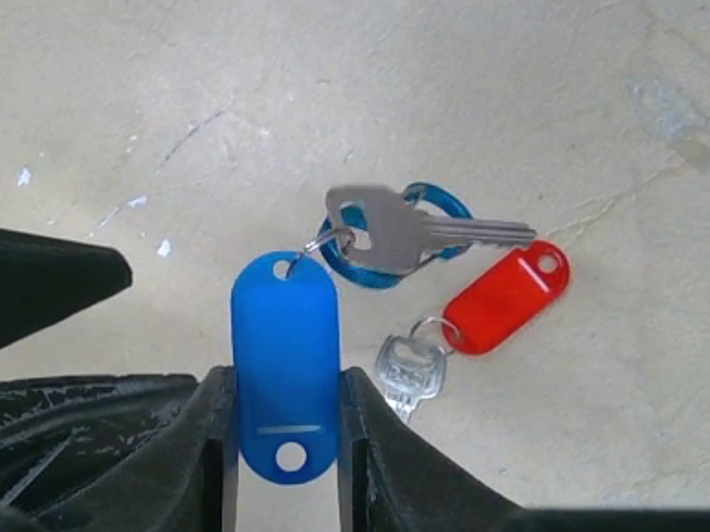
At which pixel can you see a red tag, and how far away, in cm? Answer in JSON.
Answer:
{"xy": [503, 296], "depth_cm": 25.1}

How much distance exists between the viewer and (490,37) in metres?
0.253

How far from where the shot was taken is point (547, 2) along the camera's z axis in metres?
0.249

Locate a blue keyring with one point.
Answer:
(415, 263)

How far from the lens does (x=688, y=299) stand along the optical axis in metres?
0.243

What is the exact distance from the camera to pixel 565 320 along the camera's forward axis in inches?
9.89

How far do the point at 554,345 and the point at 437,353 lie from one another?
40mm

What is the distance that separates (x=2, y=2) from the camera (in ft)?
0.962

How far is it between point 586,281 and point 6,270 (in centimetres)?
18.1

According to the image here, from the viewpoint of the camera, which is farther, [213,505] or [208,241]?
[208,241]

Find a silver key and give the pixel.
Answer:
[402, 228]

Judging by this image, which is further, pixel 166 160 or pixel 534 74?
pixel 166 160

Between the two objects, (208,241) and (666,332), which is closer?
(666,332)

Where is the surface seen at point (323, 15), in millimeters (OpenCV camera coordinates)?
(-12, -90, 265)

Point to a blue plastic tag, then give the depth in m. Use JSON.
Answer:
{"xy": [285, 336], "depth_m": 0.145}

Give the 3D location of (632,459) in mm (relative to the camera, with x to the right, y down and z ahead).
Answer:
(94, 66, 248)

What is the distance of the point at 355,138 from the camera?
0.264 m

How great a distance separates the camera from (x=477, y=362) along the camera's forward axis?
25.8cm

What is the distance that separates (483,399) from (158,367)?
127 mm

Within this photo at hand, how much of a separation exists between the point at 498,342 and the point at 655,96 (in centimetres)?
9.4

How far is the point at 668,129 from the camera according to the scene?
243 millimetres
